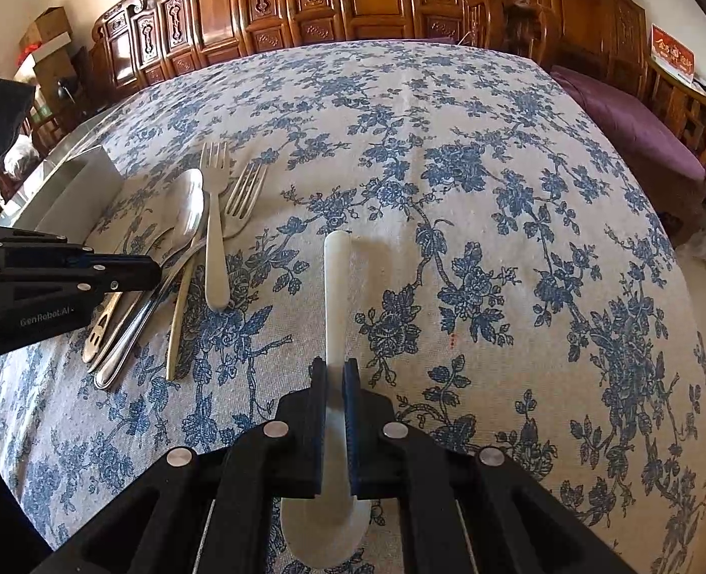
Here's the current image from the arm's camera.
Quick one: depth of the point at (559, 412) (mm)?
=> 108
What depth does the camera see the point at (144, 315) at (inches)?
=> 6.2
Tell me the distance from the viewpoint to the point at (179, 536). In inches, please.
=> 1.6
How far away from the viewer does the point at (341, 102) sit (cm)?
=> 28.3
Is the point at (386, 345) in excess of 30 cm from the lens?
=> No
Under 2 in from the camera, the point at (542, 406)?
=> No
